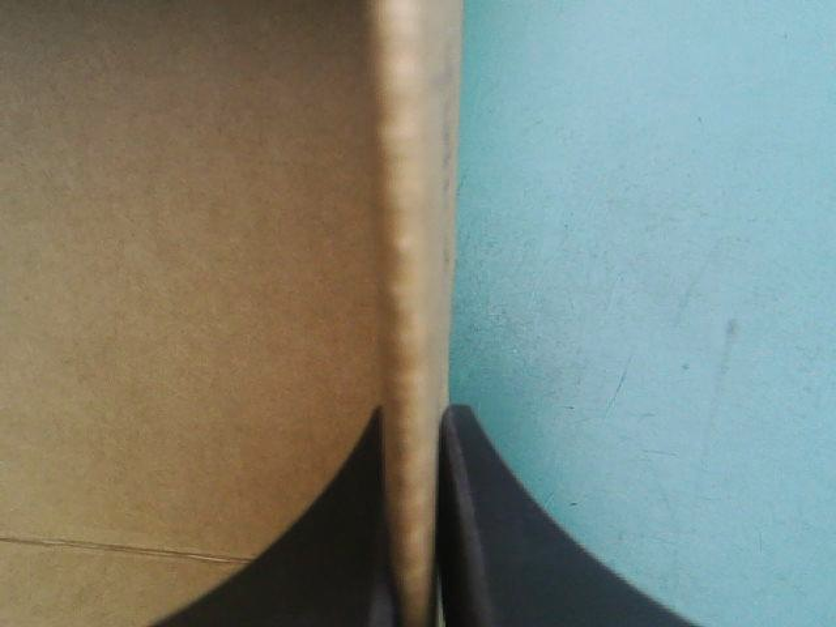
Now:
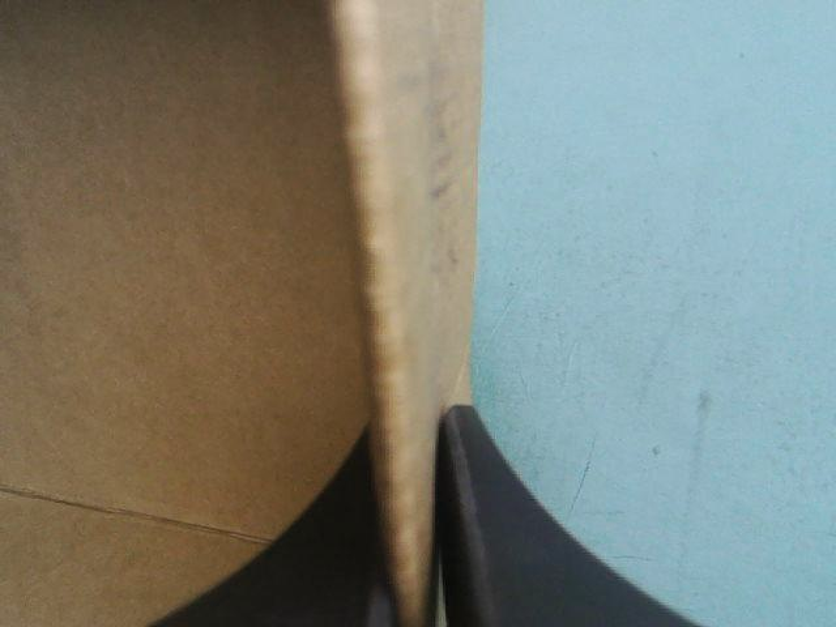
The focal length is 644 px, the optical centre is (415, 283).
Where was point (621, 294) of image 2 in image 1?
[662, 236]
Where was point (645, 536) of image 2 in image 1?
[672, 435]
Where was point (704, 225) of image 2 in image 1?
[742, 180]
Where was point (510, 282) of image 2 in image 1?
[565, 224]
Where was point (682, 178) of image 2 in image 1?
[724, 140]
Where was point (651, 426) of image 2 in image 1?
[682, 346]
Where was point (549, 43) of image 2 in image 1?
[610, 26]
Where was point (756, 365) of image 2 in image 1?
[782, 299]
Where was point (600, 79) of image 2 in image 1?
[654, 55]
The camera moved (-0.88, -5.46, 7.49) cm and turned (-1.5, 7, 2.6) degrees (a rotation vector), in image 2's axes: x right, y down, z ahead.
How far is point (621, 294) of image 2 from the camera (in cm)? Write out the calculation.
Match in image 1: (662, 236)
Lens distortion: small
Without the rotation = (662, 236) rotated by (1.5, -7, -2.6) degrees = (573, 212)
Shift in y = 212 − 294 = -82 px
Pixels from centre = 212 − 283 = -71 px
Depth = (focal length × move down − pixels from centre × move ahead) ÷ shift = (644 × (-5.46) − (-71) × 7.49) ÷ (-82) = (-3516.24 − (-531.79)) ÷ (-82) = -2984.45 ÷ (-82) = 36.4 cm
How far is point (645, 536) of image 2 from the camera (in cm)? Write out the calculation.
Match in image 1: (672, 435)
Lens distortion: small
Without the rotation = (672, 435) rotated by (1.5, -7, -2.6) degrees = (589, 402)
Shift in y = 402 − 536 = -134 px
Pixels from centre = 402 − 283 = 119 px
Depth = (focal length × move down − pixels from centre × move ahead) ÷ shift = (644 × (-5.46) − 119 × 7.49) ÷ (-134) = (-3516.24 − 891.31) ÷ (-134) = -4407.55 ÷ (-134) = 32.9 cm
